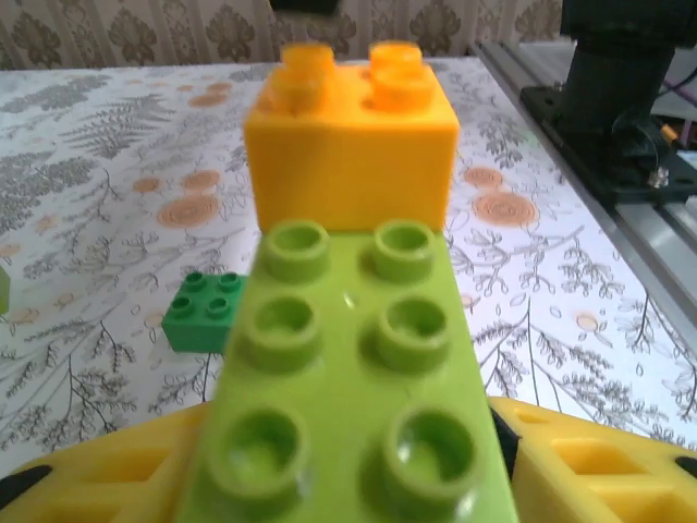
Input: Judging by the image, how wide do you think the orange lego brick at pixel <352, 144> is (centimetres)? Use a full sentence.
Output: In reality, the orange lego brick at pixel <352, 144> is 3.1cm wide.
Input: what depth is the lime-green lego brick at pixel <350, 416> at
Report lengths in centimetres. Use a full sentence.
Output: The z-distance from the camera to the lime-green lego brick at pixel <350, 416> is 5.0cm.
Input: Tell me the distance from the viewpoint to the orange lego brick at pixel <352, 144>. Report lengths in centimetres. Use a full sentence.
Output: The image puts the orange lego brick at pixel <352, 144> at a depth of 6.3cm.
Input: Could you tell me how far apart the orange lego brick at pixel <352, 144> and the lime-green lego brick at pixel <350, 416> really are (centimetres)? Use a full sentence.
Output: The real-world distance between the orange lego brick at pixel <352, 144> and the lime-green lego brick at pixel <350, 416> is approximately 3.8cm.
